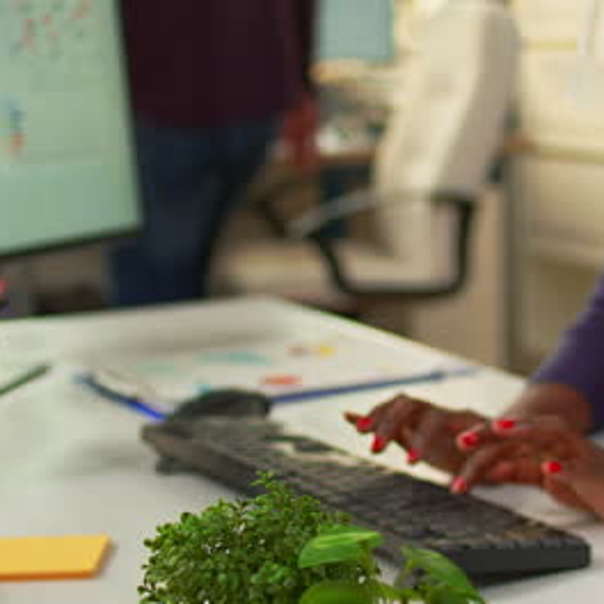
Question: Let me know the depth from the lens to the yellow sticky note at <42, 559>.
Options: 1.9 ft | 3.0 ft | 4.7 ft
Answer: 4.7 ft

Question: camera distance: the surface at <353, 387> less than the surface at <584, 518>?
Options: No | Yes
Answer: No

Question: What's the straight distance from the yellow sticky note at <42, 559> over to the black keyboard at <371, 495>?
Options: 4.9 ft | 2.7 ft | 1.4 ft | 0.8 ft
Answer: 0.8 ft

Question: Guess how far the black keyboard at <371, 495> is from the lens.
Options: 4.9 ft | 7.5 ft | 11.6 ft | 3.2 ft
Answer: 4.9 ft

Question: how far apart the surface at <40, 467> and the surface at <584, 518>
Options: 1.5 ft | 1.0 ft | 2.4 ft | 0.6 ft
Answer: 1.5 ft

